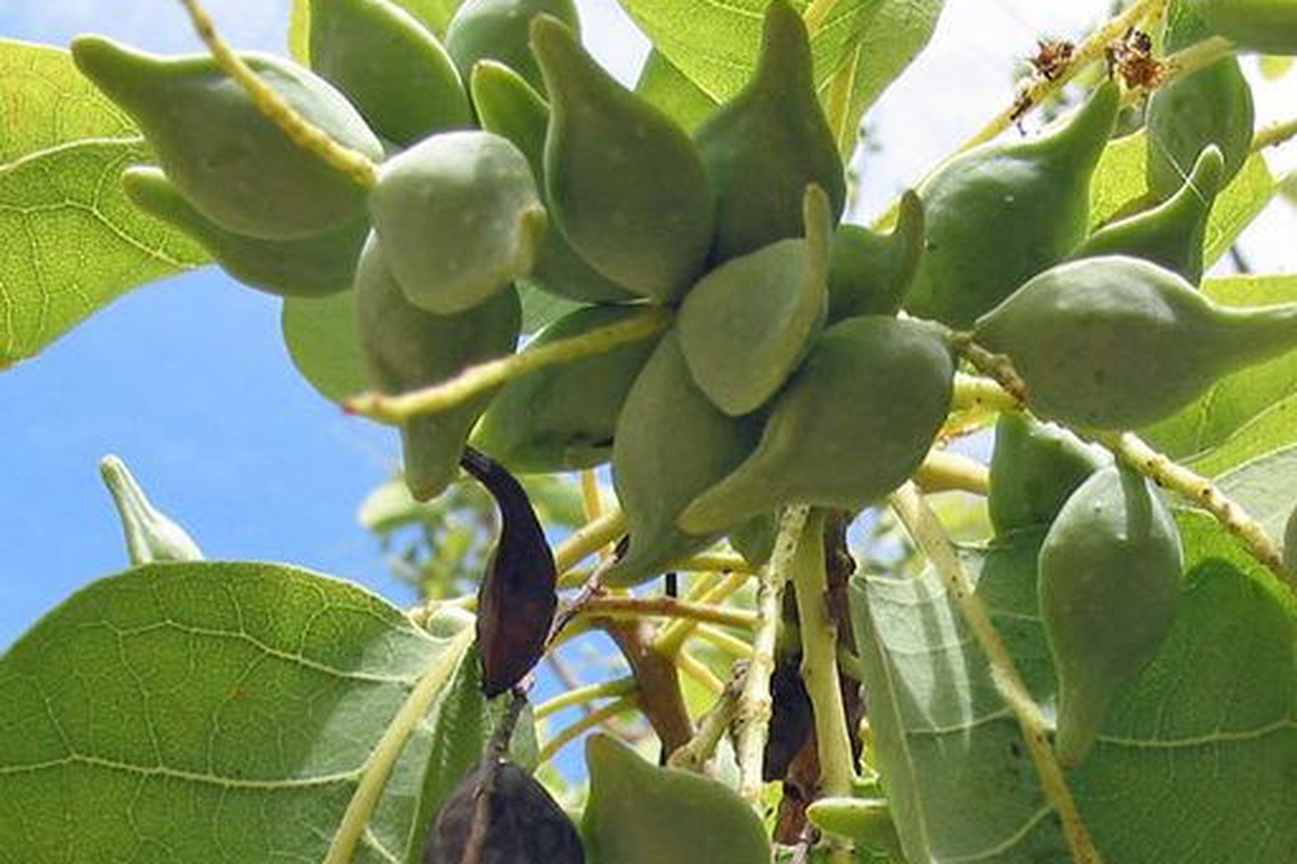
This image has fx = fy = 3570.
Tell me the distance from the camera to the green fruit located at column 1133, row 340. (in centimetres) Answer in a sentence.
I'd say 40 centimetres.
How distant is the green fruit located at column 1133, row 340 from the yellow-green stem located at column 507, row 368 (centimetres)? Tell me briefly.
About 7 centimetres, straight-line.
How far from the camera would you say the yellow-green stem located at column 507, row 368 is (centimetres)? Tell me briefly.
Maybe 38 centimetres.
distance from the cluster of green fruit located at column 568, row 216 to pixel column 1171, row 120 (centimetres)? Tell me briefly.
About 11 centimetres, straight-line.
The cluster of green fruit located at column 568, row 216 and pixel column 330, row 743: which of them is farther from the lens? Answer in a sentence.
I'd go with pixel column 330, row 743.
Where along the depth axis is pixel column 1171, row 120, counting from the camera (centimetres)? Tell me briefly.
Around 48 centimetres.
From this vantage point, how far off is pixel column 173, row 705 (centimetres)? Tell me briefly.
46 centimetres, roughly.
Quick check: how far is pixel column 330, row 743 from pixel column 994, row 855 (centimetres)? Answer in a sentence.
They're about 10 centimetres apart.
